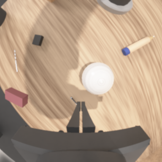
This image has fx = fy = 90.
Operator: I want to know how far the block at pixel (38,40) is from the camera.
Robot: 5.9 inches
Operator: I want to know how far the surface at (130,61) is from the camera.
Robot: 6.8 inches
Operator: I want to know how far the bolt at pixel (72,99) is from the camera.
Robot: 7.3 inches
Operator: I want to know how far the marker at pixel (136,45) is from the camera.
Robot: 5.9 inches
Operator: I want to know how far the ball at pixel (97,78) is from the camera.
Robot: 4.9 inches
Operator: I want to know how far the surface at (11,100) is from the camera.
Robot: 6.5 inches
